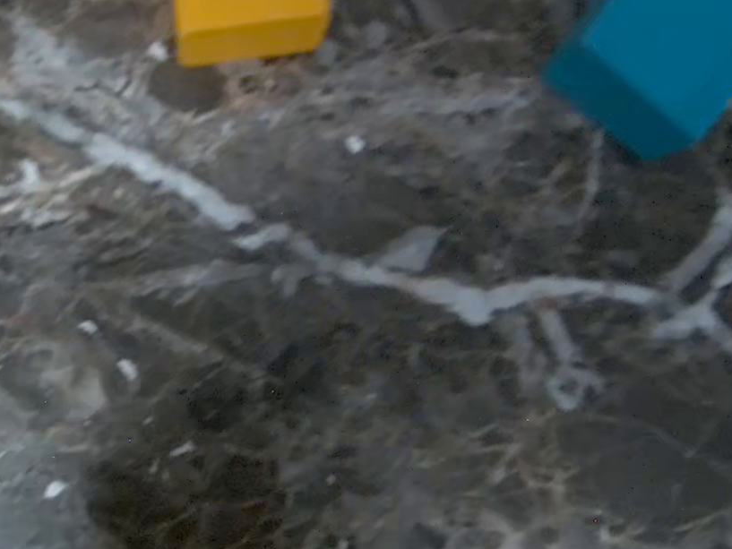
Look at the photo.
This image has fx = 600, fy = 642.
Comparing the spot at pixel x=550, y=320 and the spot at pixel x=12, y=108, the more distant object is the spot at pixel x=550, y=320.
Taking depth into account, the spot at pixel x=71, y=142 and the spot at pixel x=225, y=392 are 6.1 centimeters apart.
From the lens, the spot at pixel x=71, y=142 is about 12.2 centimeters away.
Looking through the camera, the spot at pixel x=104, y=355 is about 12.0 centimeters away.
Looking through the camera, the spot at pixel x=55, y=520 is about 11.3 centimeters away.
From the spot at pixel x=55, y=520 to the spot at pixel x=564, y=208 it is 12.6 centimeters.
Relative to the camera, the spot at pixel x=564, y=208 sits at a depth of 15.2 centimeters.
